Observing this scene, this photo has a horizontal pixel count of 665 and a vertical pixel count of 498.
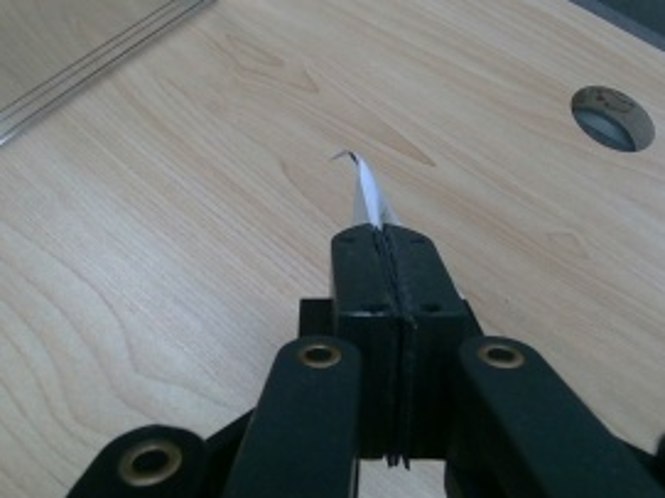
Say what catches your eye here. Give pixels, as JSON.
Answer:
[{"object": "thin white scrap", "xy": [366, 192]}]

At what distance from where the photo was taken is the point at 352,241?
0.379 ft

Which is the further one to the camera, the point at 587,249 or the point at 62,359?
the point at 587,249

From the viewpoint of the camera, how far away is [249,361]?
7.97 inches

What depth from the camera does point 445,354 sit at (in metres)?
0.08

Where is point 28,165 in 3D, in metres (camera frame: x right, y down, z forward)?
(-0.133, -0.036, 0.229)

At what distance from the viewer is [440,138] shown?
27.4 centimetres

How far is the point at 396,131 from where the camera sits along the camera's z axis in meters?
0.27

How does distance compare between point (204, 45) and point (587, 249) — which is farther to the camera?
point (204, 45)

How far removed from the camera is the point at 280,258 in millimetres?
226

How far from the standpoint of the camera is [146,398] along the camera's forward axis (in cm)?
19.0

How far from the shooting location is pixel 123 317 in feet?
0.67

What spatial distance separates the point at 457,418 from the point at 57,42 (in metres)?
0.28

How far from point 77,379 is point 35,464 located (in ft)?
0.10

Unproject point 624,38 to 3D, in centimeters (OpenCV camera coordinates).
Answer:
(19.0, -13.8, 34.2)

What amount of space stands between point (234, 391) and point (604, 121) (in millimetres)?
264

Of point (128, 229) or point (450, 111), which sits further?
point (450, 111)

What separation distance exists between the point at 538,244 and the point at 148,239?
0.577 ft
